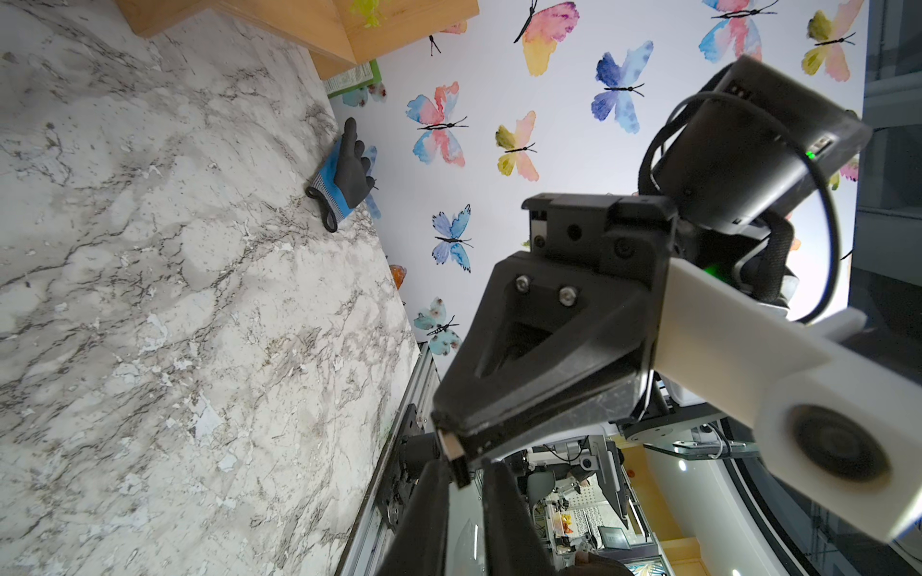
### Give the sideways, vertical and forward/back distances from the fingertips to the wireless mouse receiver at (447, 445). A rough figure will do.
Left by 0 centimeters, up by 2 centimeters, back by 0 centimeters.

